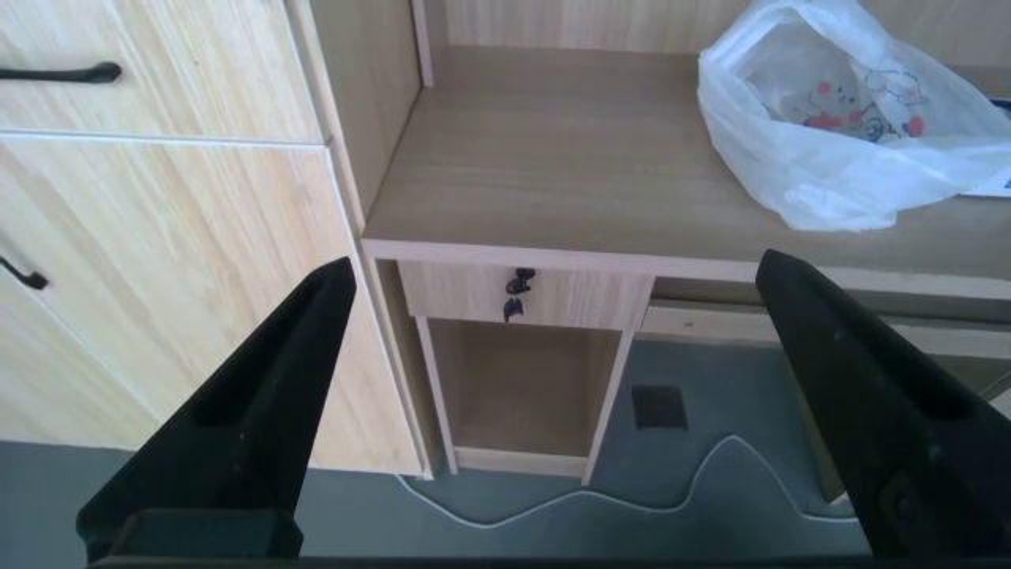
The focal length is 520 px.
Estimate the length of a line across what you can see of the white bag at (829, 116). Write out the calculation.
Real size ≈ 28.3 cm
Endpoints: (723, 34), (937, 199)
Apparent size = sqrt((937 - 723)^2 + (199 - 34)^2) = 270 px
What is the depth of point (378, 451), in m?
0.87
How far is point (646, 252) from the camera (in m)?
0.51
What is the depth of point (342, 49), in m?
0.43
